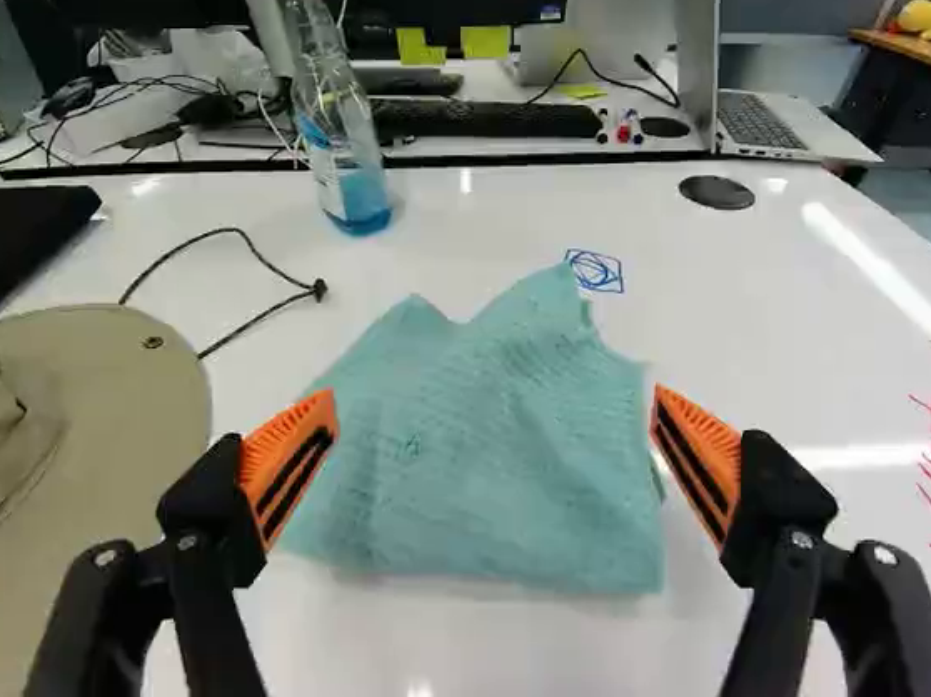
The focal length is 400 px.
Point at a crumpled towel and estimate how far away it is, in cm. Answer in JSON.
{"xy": [483, 456], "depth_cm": 22.0}
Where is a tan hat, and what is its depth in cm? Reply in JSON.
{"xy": [92, 449], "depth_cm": 22.2}
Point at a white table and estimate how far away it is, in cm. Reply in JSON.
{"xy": [758, 299], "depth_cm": 35.8}
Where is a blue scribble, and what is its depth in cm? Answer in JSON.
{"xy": [594, 272], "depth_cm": 38.8}
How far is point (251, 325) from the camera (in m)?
0.331
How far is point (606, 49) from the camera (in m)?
0.794
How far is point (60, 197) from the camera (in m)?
0.394
